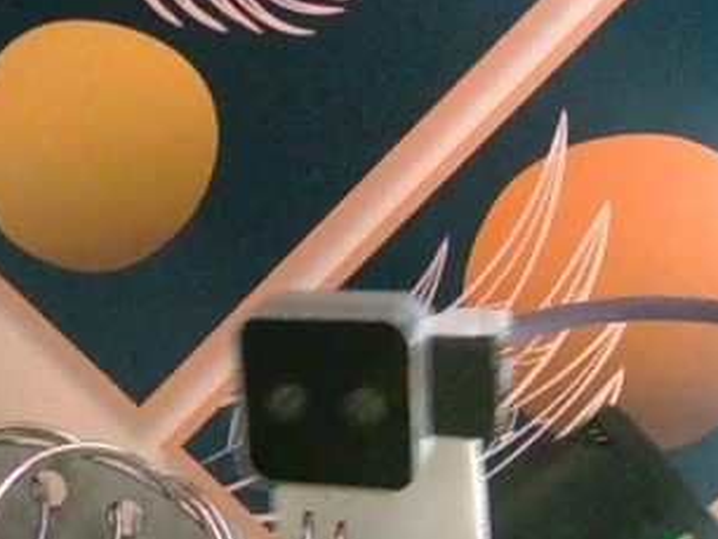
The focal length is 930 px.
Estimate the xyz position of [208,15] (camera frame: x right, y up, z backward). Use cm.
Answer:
(-10.5, 17.7, -64.6)

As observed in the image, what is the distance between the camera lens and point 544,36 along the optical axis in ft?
2.161

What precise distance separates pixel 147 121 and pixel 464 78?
0.224 meters

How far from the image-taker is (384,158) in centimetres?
66.3

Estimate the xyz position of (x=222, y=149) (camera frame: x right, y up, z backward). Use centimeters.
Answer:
(-9.7, 8.5, -65.7)

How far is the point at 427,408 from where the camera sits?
207mm

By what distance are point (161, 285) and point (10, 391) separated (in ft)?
0.454

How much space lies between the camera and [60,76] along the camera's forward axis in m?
0.646

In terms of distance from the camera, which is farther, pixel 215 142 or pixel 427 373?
pixel 215 142

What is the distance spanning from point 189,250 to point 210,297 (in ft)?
0.122

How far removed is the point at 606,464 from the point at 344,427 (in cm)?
11.0

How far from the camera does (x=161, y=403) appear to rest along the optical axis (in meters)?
0.674

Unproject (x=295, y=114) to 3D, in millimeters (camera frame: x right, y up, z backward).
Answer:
(-45, 109, -657)

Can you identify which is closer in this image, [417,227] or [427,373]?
[427,373]

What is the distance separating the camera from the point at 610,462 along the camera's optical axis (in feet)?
0.918

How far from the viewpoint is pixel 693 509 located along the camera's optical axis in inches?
10.67

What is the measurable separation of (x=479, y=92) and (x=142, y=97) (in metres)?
0.236

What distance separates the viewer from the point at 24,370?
666 millimetres

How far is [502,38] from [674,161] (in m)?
0.148

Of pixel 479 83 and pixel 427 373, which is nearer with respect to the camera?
pixel 427 373

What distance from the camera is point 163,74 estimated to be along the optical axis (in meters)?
0.649
